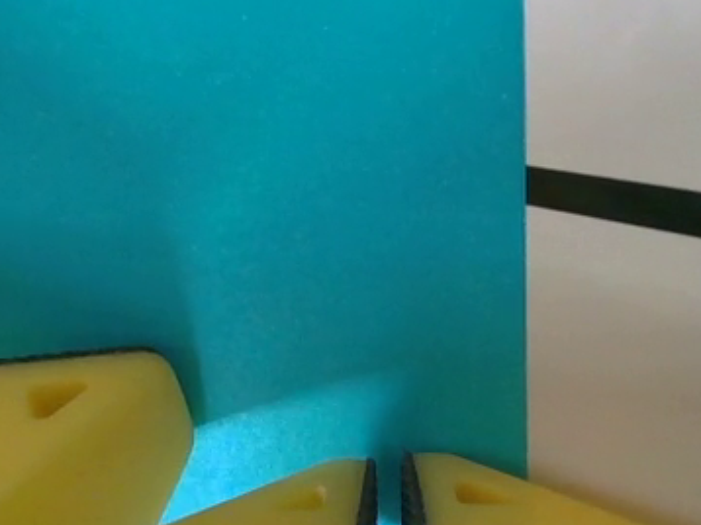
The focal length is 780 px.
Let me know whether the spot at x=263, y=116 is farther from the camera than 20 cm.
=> no
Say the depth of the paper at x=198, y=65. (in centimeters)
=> Along the camera's viewing axis, the paper at x=198, y=65 is 7.8 cm out.
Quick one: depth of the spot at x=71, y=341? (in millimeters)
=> The spot at x=71, y=341 appears at a camera distance of 100 mm.
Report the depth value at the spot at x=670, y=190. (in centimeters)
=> In camera coordinates, the spot at x=670, y=190 has a depth of 6.4 cm.
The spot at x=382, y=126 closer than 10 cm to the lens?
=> yes
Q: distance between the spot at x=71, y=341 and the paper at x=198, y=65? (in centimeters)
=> The distance of the spot at x=71, y=341 from the paper at x=198, y=65 is about 4.2 cm.
